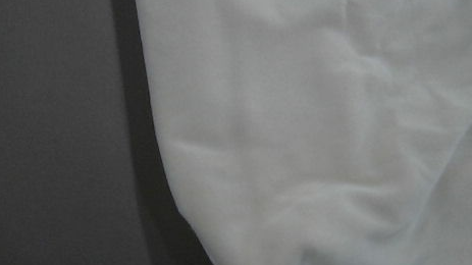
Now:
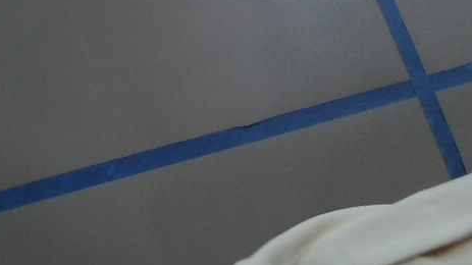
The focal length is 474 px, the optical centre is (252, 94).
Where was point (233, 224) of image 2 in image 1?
out of view
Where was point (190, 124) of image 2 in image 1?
out of view
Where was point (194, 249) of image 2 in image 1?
out of view
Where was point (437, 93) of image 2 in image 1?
out of view
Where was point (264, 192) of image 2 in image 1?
out of view
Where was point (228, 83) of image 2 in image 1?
out of view
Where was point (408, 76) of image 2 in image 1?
out of view
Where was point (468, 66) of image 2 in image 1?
out of view
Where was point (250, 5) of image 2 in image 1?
out of view
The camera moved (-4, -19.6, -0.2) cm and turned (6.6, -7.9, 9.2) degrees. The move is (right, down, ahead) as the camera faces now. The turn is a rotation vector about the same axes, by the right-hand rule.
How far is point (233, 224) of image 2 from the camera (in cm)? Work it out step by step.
Same point in image 1: out of view, so can't triangulate
Depth ~ 22.6 cm
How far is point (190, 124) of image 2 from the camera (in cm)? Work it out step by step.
Same point in image 1: out of view, so can't triangulate
Depth ~ 24.1 cm
